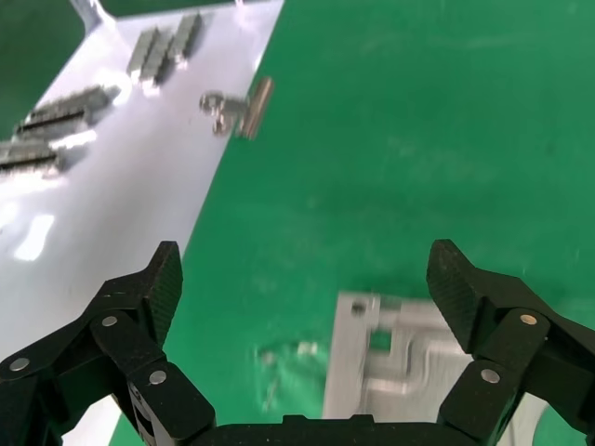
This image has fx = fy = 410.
**Please verify whether the lens is less than 10 inches from the surface at (346, 32).**
no

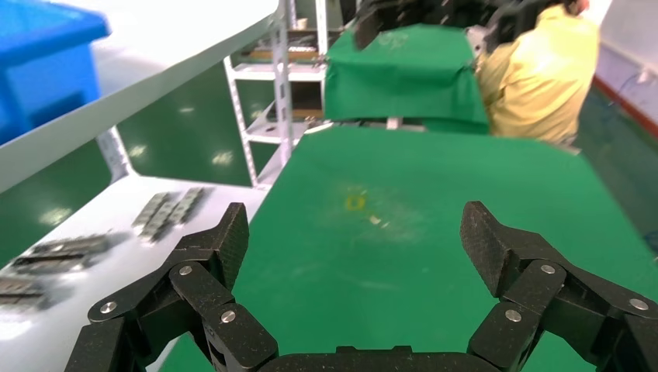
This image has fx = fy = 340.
**Please verify whether the lens is less than 200 inches from the surface at (171, 124).**
yes

